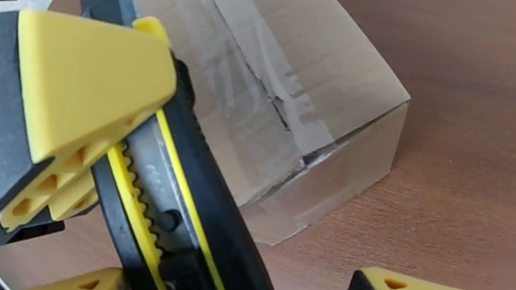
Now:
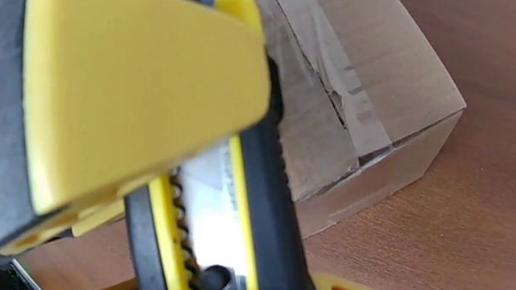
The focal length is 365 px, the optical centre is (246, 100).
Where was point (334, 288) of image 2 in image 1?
on the gripper
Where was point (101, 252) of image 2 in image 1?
[87, 272]
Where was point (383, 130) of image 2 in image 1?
[325, 129]
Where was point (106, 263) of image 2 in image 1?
hidden
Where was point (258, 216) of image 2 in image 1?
moved
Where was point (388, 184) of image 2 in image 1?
[349, 182]
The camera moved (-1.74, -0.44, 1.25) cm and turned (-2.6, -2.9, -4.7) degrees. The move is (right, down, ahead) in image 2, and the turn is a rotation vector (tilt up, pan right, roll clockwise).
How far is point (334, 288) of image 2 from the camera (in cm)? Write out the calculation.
Same point in image 1: it moves with the camera, so can't triangulate
Depth ≈ 7.7 cm
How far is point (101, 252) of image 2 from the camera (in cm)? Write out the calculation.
Same point in image 1: (87, 272)
Lens distortion: too large to triangulate
Depth ≈ 36.7 cm
